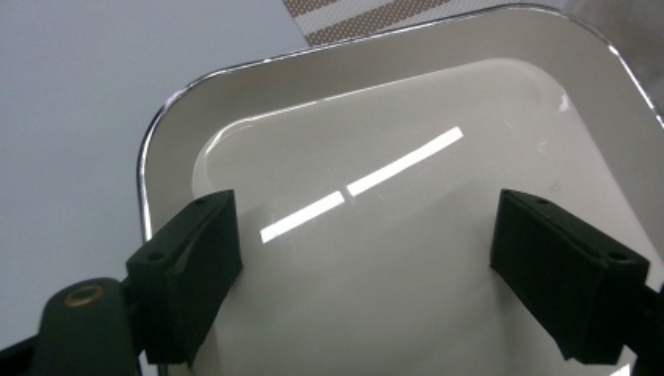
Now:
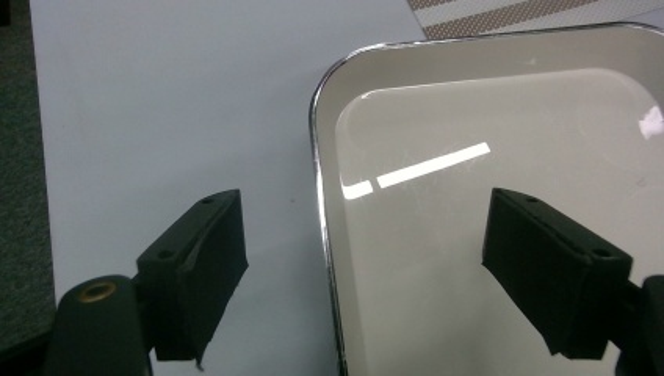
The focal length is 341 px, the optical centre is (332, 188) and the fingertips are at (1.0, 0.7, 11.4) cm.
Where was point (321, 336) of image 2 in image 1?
out of view
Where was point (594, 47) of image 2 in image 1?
[488, 35]
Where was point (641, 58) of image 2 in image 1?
[540, 42]
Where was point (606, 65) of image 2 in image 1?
[506, 53]
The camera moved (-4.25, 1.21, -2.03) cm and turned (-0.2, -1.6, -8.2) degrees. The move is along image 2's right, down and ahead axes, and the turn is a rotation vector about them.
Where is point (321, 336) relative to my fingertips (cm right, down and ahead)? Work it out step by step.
Match in image 1: out of view, so can't triangulate
Estimated depth: about 12.5 cm
Right of the camera = (x - centre x) * depth / focal length = (321 - 332) * 12.5 / 341 = -0.4 cm
Down from the camera = (y - centre y) * depth / focal length = (336 - 188) * 12.5 / 341 = 5.4 cm
Offset = (right, down, depth) - fingertips = (-0.4, 5.4, 12.5) - (1.0, 0.7, 11.4) = (-1.4, 4.7, 1.1) cm
Between the fingers? no
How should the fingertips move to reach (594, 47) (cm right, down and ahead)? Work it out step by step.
Match in image 1: (488, 35)
Lens distortion: small
Corrected for the turn = (488, 35) rotated by (0.2, 1.6, 8.2) degrees = (521, 56)
Parallax in x = 521 - 594 = -73 px
Pixels from centre = 521 - 332 = 189 px
Depth = (focal length * move right - pixels from centre * move ahead) / parallax = (341 * (-4.25) - 189 * (-2.03)) / (-73) = (-1449.25 - (-383.67)) / (-73) = -1065.58 / (-73) = 14.6 cm
Right of the camera = (x - centre x) * depth / focal length = (594 - 332) * 14.6 / 341 = 11.2 cm
Down from the camera = (y - centre y) * depth / focal length = (47 - 188) * 14.6 / 341 = -6.0 cm
Offset = (right, down, depth) - fingertips = (11.2, -6.0, 14.6) - (1.0, 0.7, 11.4) = (10.2, -6.7, 3.2) cm
Between the fingers? no
